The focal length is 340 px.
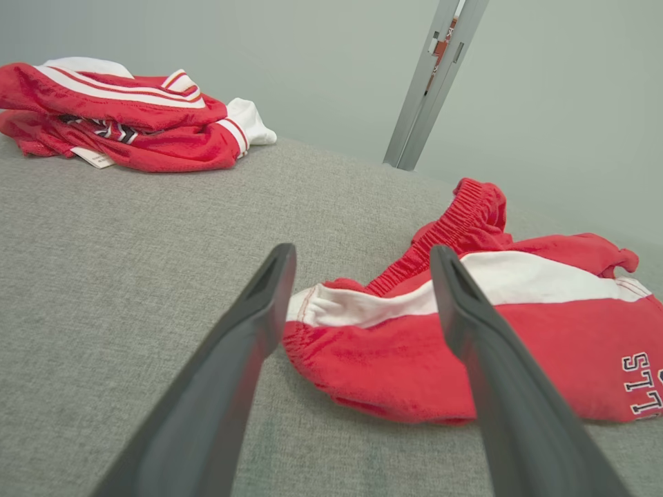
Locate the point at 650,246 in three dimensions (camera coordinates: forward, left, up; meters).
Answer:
(0.435, -0.447, 0.002)

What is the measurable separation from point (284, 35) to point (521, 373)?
68.3cm

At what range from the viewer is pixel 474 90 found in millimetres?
621

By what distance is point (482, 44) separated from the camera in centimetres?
57.2

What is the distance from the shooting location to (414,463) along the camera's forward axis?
157 millimetres

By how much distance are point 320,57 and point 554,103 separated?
0.461m

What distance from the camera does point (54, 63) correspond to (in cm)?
27.9

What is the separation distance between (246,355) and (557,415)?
0.194 ft

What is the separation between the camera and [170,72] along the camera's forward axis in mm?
654

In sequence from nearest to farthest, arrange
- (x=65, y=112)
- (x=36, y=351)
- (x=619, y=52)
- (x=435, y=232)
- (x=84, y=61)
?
(x=36, y=351) → (x=435, y=232) → (x=65, y=112) → (x=84, y=61) → (x=619, y=52)

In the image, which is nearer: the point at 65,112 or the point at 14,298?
the point at 14,298

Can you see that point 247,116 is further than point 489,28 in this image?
No

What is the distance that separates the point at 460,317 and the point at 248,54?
0.687 m

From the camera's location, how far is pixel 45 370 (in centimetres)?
15.3

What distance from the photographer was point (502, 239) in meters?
0.220

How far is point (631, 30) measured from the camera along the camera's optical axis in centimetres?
52.8

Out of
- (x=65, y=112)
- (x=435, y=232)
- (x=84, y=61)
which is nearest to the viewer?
(x=435, y=232)

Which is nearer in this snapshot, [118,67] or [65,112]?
[65,112]

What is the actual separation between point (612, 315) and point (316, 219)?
21.8cm

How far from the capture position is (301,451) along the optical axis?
5.95 inches

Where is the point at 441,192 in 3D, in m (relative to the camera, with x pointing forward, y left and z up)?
(0.385, -0.129, 0.066)

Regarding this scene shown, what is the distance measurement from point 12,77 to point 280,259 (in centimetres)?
28.4

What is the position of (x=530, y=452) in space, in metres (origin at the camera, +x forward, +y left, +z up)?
(0.053, -0.032, -0.033)
